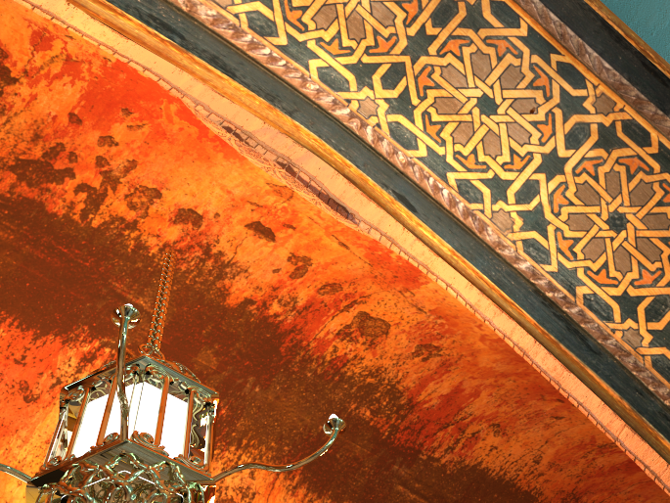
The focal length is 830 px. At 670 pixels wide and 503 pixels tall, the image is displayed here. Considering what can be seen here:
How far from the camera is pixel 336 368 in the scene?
4.71 meters

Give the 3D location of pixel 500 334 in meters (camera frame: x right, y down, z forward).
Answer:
(0.66, 0.33, 3.32)

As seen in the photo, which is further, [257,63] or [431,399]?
[431,399]

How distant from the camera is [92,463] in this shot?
2.30m

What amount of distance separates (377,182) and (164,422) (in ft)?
4.23

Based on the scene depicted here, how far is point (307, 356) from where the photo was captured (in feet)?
15.3

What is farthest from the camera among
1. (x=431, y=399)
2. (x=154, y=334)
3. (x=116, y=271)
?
(x=431, y=399)

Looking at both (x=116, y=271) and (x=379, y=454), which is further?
(x=379, y=454)

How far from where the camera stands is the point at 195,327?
451 cm

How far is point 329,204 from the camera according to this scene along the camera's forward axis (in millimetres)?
3425

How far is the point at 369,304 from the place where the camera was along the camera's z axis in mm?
4448

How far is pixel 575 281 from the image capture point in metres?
3.20

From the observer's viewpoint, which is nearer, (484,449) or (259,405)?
(259,405)

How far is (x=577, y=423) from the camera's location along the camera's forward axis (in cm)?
480

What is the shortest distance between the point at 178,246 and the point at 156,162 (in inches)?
18.3

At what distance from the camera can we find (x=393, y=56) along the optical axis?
325cm

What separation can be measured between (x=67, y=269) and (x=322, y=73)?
1.76 m

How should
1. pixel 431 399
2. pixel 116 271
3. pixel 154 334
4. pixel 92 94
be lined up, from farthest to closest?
pixel 431 399
pixel 116 271
pixel 92 94
pixel 154 334

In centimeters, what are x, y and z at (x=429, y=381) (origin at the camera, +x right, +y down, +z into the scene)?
(55, 74, 476)

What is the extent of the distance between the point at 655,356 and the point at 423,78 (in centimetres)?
142

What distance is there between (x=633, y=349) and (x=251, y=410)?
7.34ft

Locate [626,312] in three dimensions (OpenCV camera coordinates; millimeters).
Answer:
(1137, 235, 3132)

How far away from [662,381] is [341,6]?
186 centimetres
